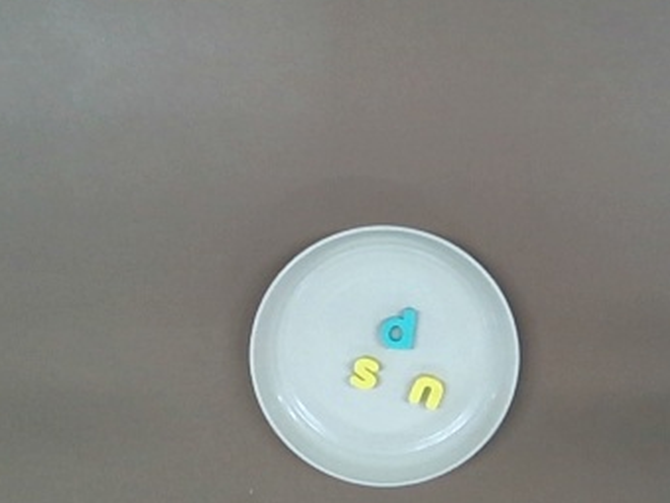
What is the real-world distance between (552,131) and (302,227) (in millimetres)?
198

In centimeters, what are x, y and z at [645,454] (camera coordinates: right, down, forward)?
(24.0, 15.7, 57.1)

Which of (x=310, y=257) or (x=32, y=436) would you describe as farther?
(x=32, y=436)

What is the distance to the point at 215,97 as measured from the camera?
57.2 cm

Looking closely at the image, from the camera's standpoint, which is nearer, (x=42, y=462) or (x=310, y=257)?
(x=310, y=257)

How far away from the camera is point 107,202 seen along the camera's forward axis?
0.593 meters

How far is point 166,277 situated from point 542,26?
1.102 feet

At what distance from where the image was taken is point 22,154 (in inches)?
23.44

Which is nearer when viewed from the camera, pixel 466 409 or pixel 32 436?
pixel 466 409

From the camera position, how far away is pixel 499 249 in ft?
1.845

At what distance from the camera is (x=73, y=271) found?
0.604 metres

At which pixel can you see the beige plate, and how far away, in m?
[320,298], 0.575 m

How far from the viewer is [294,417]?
587mm

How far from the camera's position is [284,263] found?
583mm

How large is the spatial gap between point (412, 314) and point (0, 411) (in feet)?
1.116

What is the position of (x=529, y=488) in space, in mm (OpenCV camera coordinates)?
(152, 186, 585)

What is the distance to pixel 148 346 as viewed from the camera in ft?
1.987

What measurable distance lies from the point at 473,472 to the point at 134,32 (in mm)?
420
